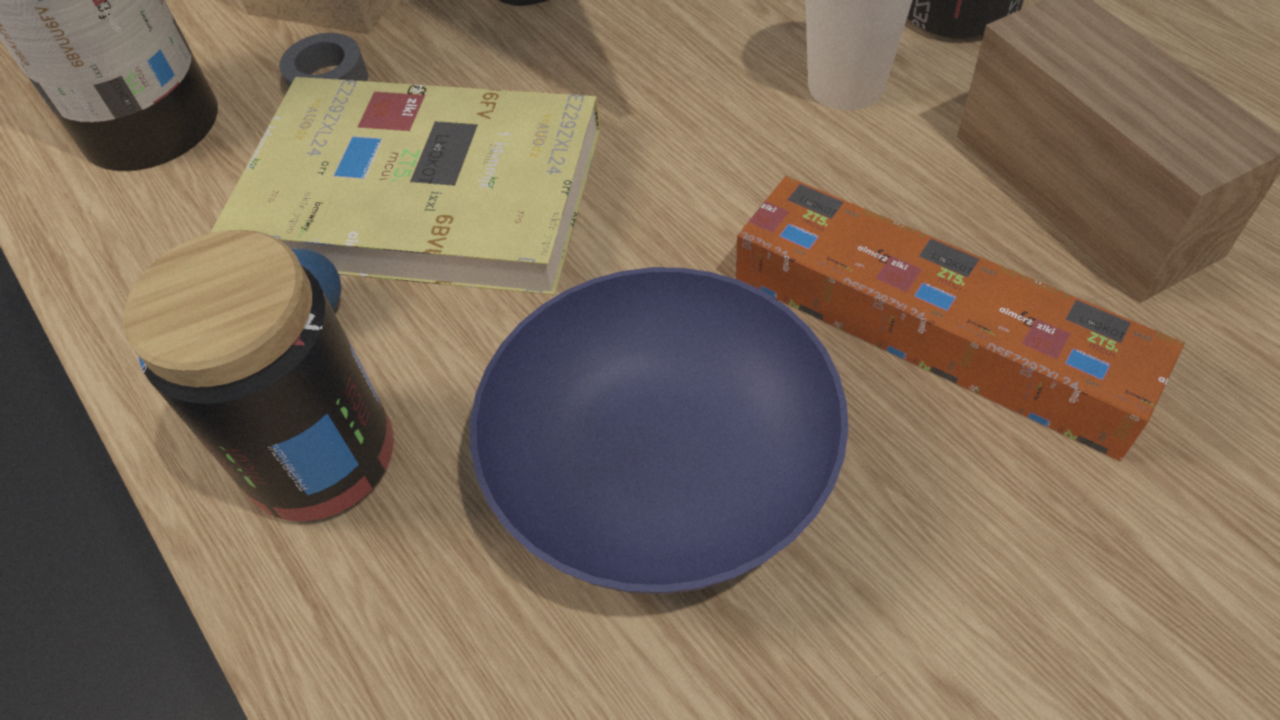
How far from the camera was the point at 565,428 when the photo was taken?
0.47 m

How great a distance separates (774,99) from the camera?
0.61m

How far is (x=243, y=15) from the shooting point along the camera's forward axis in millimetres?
690

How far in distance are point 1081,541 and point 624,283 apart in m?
0.24

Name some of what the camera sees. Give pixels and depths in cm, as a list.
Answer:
- jar (261, 372): 37.3 cm
- bowl (659, 430): 47.3 cm

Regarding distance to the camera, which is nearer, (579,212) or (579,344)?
(579,344)

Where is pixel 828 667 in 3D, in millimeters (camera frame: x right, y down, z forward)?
(78, 127, 408)

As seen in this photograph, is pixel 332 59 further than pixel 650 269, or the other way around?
pixel 332 59

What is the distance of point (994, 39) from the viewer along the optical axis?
0.51m

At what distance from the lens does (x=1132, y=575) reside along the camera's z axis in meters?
0.42

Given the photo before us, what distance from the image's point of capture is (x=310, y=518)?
45.4 centimetres

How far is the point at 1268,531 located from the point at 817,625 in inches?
7.94

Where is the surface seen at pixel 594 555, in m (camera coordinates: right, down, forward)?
(-0.020, 0.084, 0.427)

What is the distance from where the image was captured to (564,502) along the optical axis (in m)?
0.45

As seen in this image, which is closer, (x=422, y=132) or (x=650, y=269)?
(x=650, y=269)

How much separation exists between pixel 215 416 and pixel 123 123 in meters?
0.29

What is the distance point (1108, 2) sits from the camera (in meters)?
0.64

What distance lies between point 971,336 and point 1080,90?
139 mm
